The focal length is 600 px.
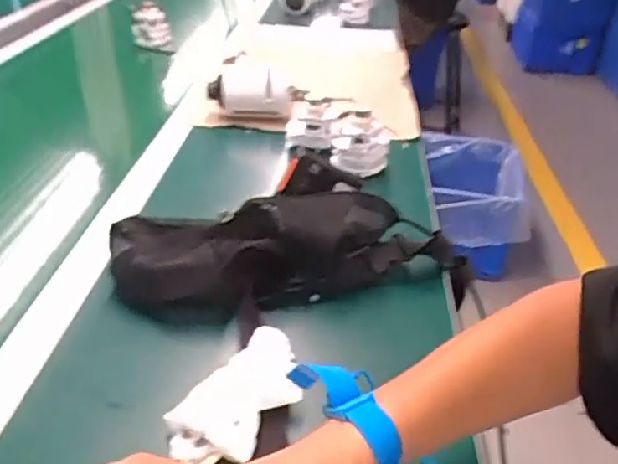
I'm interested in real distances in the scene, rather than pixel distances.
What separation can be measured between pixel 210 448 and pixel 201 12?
2.498 meters

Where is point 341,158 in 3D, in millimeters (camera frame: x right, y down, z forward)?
(42, -95, 773)

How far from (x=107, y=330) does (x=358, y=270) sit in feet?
0.789

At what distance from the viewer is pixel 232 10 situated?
7.873 ft

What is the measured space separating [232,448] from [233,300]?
0.160m

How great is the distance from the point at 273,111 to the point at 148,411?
1.695ft

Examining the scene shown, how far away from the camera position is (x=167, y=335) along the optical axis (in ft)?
1.742

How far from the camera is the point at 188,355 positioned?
52.9cm

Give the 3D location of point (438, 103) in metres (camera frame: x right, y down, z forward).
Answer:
(0.514, -0.511, 2.382)

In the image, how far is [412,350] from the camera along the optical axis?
1.949ft

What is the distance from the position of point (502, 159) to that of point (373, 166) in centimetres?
134.2

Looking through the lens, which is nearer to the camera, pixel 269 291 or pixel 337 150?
pixel 269 291

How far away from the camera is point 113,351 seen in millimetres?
503

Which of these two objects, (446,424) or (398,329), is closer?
(446,424)

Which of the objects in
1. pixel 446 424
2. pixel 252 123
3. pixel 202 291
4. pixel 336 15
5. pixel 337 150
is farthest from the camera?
pixel 336 15

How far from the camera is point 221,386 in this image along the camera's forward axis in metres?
0.456

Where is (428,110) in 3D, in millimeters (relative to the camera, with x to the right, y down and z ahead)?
(486, -496, 2439)

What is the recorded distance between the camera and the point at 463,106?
2.591 meters

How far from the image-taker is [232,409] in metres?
0.437

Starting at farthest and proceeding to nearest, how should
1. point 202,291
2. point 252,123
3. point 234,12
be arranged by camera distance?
point 234,12, point 252,123, point 202,291

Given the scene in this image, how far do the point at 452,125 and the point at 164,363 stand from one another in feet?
7.780

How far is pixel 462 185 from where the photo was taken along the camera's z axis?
1.899 meters

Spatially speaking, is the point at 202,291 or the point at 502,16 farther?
the point at 502,16
